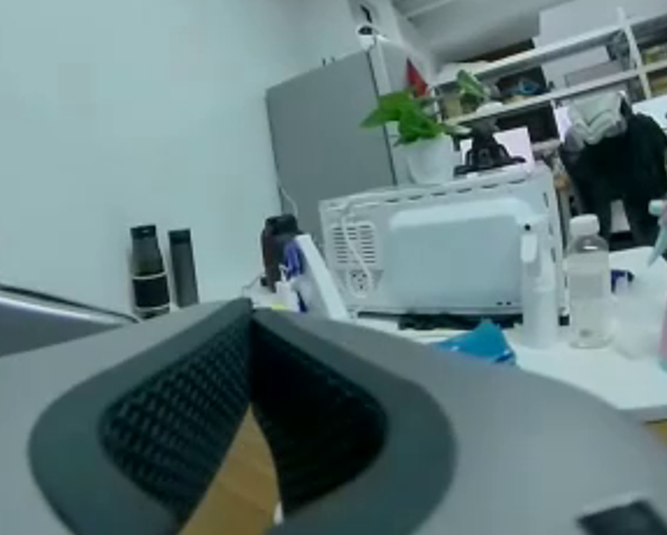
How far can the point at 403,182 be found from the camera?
1125 millimetres

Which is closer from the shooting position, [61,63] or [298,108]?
[61,63]

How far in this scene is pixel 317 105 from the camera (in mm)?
1197

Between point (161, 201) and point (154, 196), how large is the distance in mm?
28

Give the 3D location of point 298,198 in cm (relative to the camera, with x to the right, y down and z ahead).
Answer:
(-13.1, -26.0, 135.6)

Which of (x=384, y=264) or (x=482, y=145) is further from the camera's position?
(x=482, y=145)

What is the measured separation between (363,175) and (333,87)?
1.102ft

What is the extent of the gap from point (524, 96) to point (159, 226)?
340.1cm

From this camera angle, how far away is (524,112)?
3219 mm

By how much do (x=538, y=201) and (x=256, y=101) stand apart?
1.107 metres

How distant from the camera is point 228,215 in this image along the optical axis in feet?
3.877

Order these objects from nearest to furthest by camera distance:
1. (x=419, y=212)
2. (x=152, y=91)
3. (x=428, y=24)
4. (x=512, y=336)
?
(x=512, y=336), (x=419, y=212), (x=152, y=91), (x=428, y=24)

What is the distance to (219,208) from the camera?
3.754 feet

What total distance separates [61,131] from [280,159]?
2.770ft

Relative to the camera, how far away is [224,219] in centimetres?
116.5

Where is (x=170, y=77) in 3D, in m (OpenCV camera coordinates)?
(-0.517, -0.589, 0.926)

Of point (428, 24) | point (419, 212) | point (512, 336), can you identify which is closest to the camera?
point (512, 336)

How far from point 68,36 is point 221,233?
79.6cm

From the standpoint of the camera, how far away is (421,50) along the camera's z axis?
3579 mm

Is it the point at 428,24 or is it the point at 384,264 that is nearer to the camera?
the point at 384,264

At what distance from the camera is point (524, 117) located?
3.226 meters

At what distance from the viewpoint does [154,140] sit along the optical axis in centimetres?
90.4

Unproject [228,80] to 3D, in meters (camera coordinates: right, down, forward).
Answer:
(-0.379, -0.686, 1.137)
